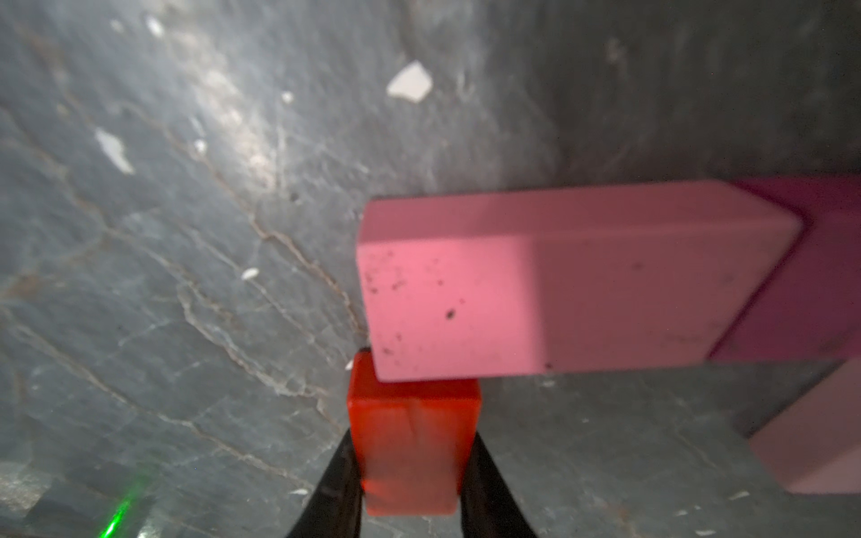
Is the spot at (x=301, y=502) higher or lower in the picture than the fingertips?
Lower
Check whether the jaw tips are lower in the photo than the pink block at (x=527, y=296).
Yes
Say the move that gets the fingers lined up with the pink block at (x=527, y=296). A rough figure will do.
Right by 2 cm, then up by 6 cm
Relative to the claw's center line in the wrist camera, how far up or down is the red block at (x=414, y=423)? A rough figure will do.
Up by 3 cm
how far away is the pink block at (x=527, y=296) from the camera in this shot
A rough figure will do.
5 cm
